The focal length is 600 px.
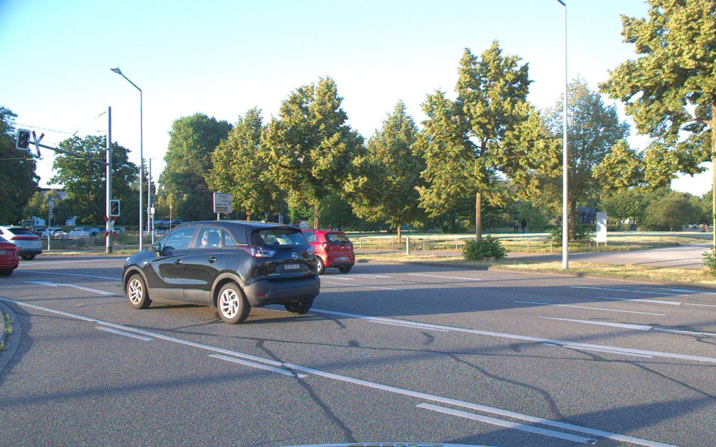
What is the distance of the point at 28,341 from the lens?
789 centimetres

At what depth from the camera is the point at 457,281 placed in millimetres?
18163

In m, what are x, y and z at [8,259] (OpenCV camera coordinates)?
(-10.31, 1.10, 17.48)

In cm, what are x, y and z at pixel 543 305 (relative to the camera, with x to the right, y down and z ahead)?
(366, 166, 1227)

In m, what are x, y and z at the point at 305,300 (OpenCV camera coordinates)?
(-0.90, 1.18, 9.26)

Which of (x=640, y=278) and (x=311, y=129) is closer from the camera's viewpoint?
(x=640, y=278)

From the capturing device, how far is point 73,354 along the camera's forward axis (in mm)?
7101

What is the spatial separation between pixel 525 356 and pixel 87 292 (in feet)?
35.0

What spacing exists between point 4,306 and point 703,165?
2089 cm

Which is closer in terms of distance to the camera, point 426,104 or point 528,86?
point 426,104

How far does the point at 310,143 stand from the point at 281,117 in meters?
2.35

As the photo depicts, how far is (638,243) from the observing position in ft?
118

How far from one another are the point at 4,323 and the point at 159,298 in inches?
95.5

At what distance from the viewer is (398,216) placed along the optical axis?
127 ft

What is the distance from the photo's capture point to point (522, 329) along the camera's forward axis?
9.37 metres

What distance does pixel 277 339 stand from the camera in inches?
321

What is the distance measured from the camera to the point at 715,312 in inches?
457

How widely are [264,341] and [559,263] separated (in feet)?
62.6

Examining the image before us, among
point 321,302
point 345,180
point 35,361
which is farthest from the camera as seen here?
point 345,180

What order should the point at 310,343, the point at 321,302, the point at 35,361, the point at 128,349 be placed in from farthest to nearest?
the point at 321,302, the point at 310,343, the point at 128,349, the point at 35,361

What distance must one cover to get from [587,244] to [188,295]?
90.9 ft

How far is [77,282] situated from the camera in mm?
16667

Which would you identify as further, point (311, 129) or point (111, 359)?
point (311, 129)
